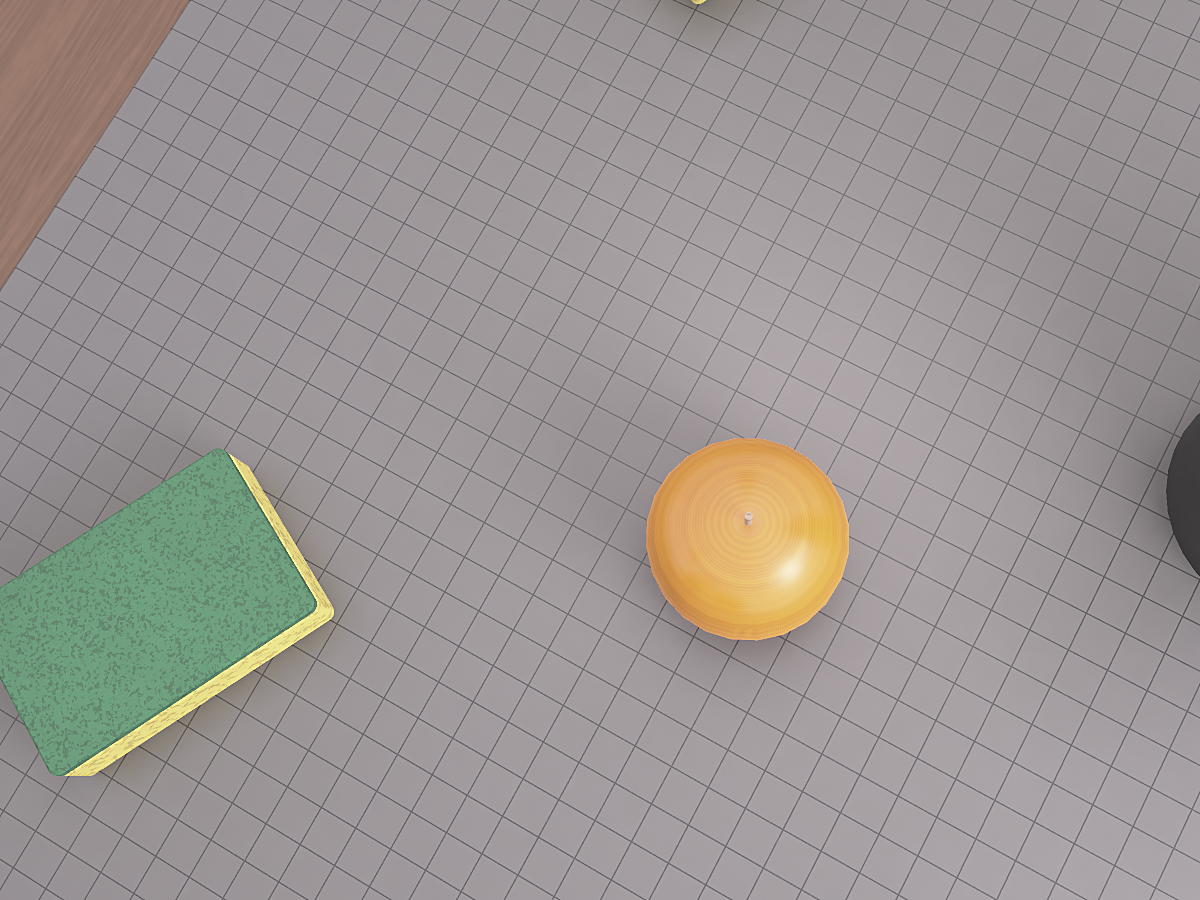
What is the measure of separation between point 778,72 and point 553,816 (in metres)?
0.29

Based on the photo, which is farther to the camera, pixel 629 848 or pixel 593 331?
pixel 593 331

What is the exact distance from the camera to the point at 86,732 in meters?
0.48

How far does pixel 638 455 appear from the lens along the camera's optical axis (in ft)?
1.70

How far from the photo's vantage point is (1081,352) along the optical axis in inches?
20.15

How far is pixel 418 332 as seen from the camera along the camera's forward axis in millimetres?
536

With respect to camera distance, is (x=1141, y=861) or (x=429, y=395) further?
(x=429, y=395)

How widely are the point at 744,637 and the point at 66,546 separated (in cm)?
24.0

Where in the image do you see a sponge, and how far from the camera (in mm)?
[152,614], 490 mm

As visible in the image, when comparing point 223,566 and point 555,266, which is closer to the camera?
point 223,566

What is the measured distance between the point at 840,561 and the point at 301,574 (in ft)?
0.61

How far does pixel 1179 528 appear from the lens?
48.8 cm

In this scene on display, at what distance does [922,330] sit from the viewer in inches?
20.43

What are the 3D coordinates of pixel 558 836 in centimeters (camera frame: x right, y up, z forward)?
(-1.4, -13.4, 48.9)

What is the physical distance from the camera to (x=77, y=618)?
1.614 ft

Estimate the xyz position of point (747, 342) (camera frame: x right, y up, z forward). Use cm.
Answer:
(5.5, 4.0, 52.4)

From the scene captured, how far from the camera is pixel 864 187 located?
21.00 inches

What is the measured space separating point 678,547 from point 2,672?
240mm
